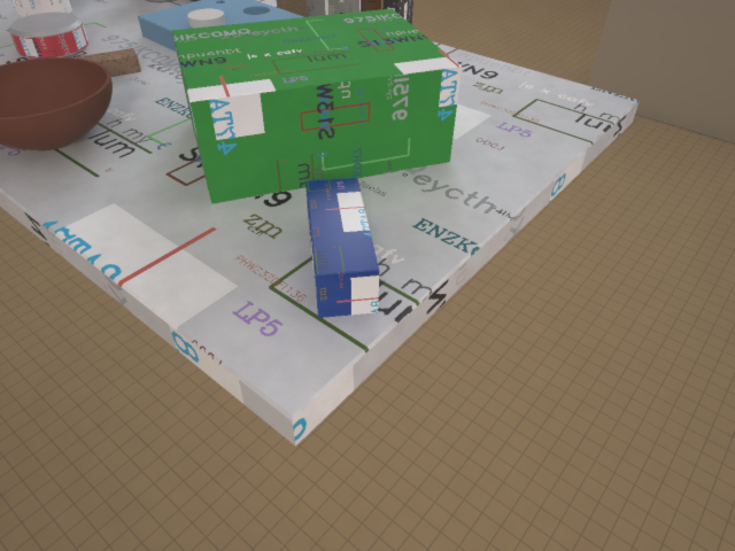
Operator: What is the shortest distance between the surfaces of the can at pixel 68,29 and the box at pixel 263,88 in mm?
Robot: about 255 mm
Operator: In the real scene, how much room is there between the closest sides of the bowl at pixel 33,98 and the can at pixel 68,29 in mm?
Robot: about 143 mm
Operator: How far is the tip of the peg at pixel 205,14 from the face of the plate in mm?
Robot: about 12 mm
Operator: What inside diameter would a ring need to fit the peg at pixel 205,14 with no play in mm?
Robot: about 46 mm
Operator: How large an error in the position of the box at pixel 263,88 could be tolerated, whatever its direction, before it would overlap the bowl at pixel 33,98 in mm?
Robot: about 65 mm
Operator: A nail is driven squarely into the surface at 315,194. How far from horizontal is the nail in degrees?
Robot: about 90°
